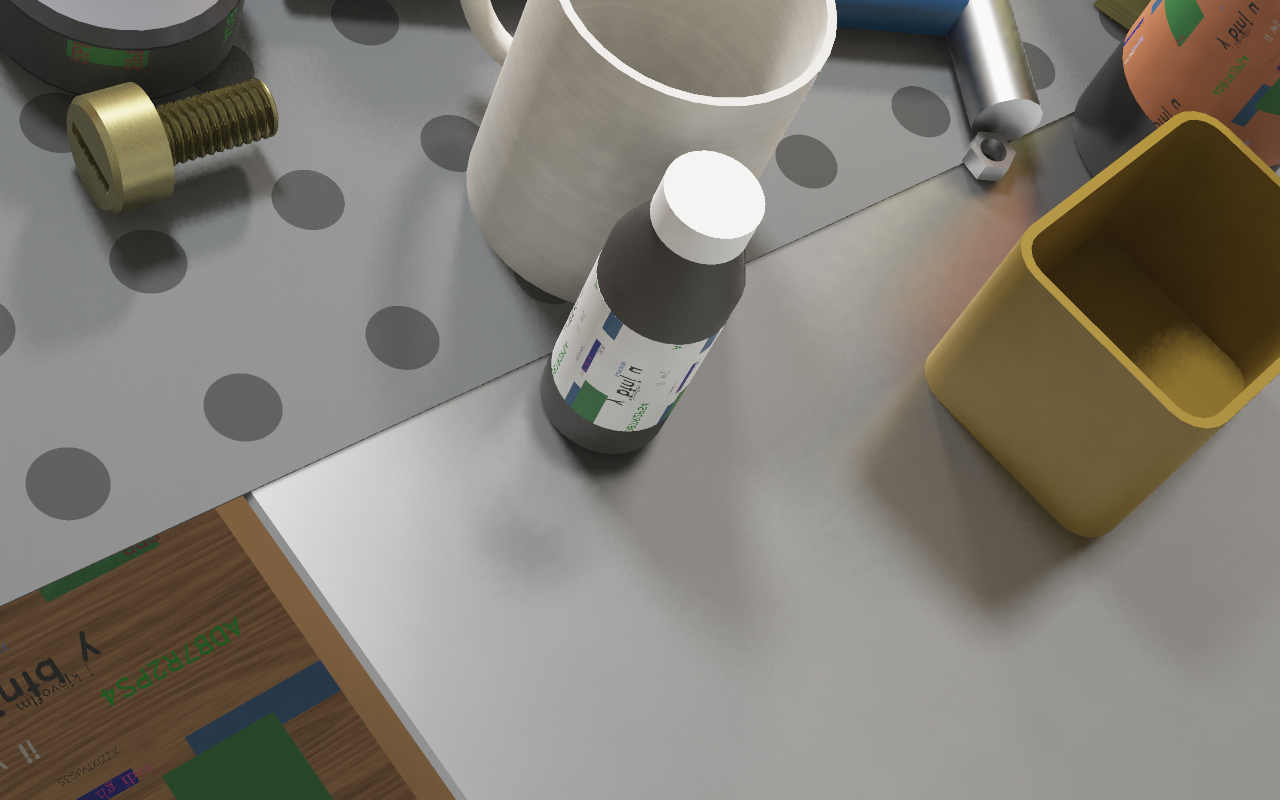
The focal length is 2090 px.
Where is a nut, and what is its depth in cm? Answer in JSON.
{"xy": [992, 148], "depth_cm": 77.8}
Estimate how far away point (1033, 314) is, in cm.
66.3
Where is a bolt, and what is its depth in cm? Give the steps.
Position in the image: (153, 140)
Edges: (74, 161), (275, 106)
Apparent size = √((275 − 74)² + (161 − 106)²) = 208 px
Actual size ≈ 6.5 cm
Distance from the camera = focal length × actual size / apparent size = 2090 × 6.5 / 208 = 65.3 cm
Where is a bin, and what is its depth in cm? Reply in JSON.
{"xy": [1155, 293], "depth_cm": 76.8}
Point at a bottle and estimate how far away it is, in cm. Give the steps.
Position in the image: (653, 305)
Edges: (594, 265), (716, 337)
Apparent size = √((716 − 594)² + (337 − 265)²) = 142 px
Actual size ≈ 4.2 cm
Distance from the camera = focal length × actual size / apparent size = 2090 × 4.2 / 142 = 61.8 cm
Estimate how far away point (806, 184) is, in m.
0.748
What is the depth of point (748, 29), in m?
0.683
